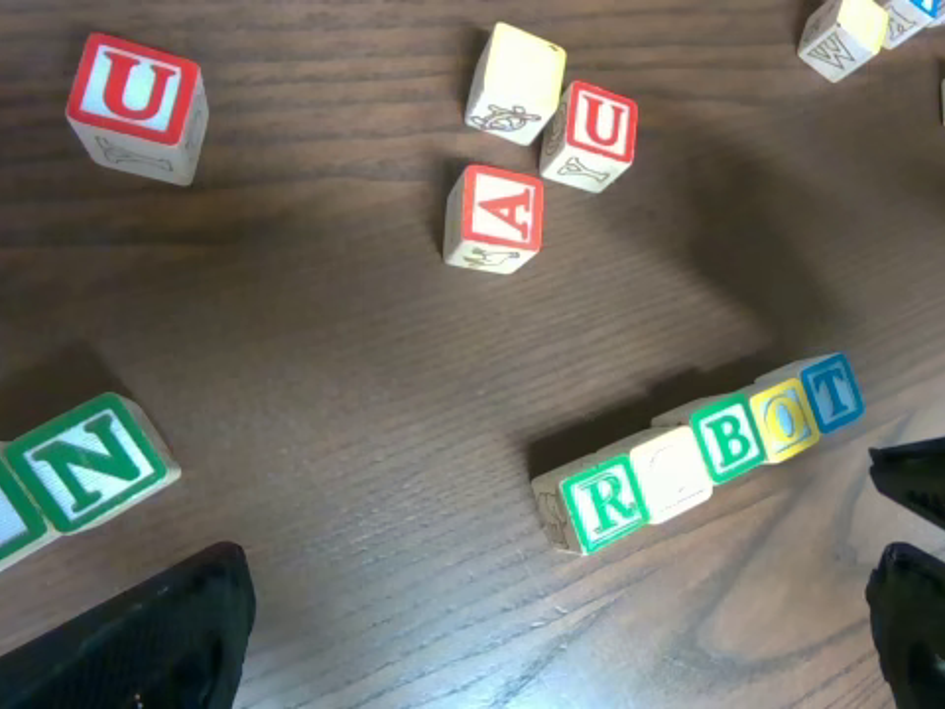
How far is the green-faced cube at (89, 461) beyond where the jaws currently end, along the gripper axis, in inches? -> 2.8
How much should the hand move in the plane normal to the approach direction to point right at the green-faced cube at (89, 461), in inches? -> left 5.0 / down 1.2
